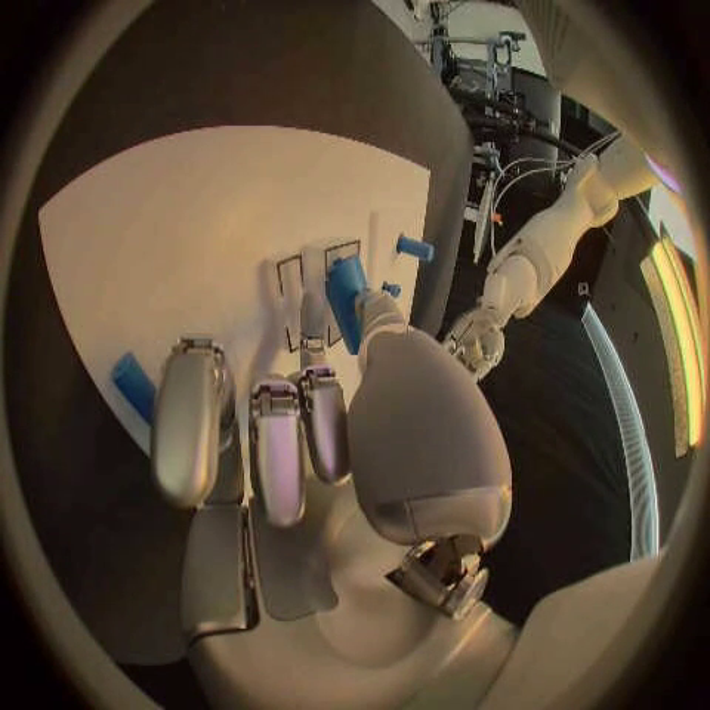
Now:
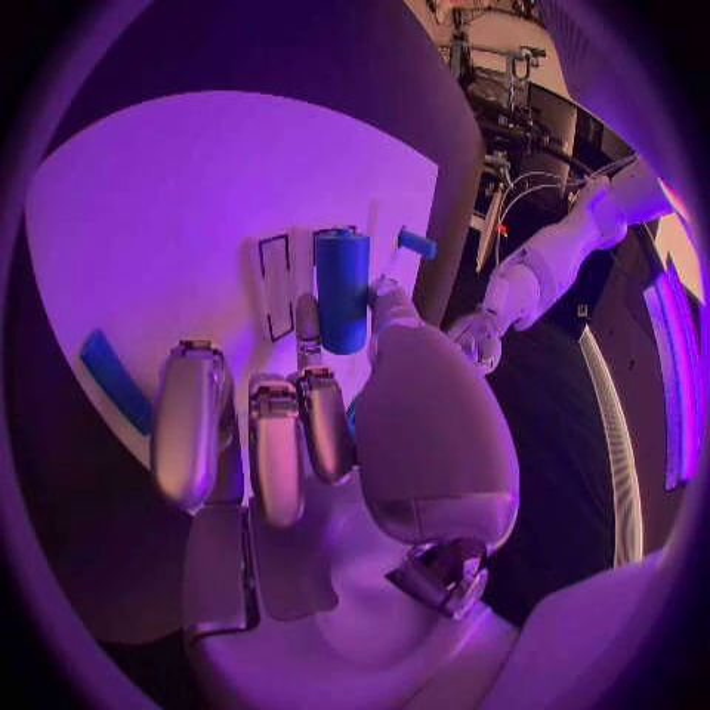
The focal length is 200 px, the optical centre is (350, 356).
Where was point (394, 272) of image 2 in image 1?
[395, 278]
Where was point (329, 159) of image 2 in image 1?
[331, 180]
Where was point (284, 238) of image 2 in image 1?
[299, 258]
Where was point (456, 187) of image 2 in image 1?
[448, 187]
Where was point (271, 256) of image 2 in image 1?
[288, 275]
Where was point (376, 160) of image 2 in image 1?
[372, 175]
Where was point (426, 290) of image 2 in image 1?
[426, 291]
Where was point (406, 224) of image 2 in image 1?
[403, 231]
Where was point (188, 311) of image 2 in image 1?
[214, 330]
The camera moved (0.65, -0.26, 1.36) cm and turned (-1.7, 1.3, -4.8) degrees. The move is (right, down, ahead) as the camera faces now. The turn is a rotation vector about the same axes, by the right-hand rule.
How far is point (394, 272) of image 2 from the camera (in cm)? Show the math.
In image 1: (395, 278)
Lens distortion: too large to triangulate
Depth ~ 24.1 cm
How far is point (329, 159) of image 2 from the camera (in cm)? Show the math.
In image 1: (331, 180)
Lens distortion: too large to triangulate
Depth ~ 11.3 cm
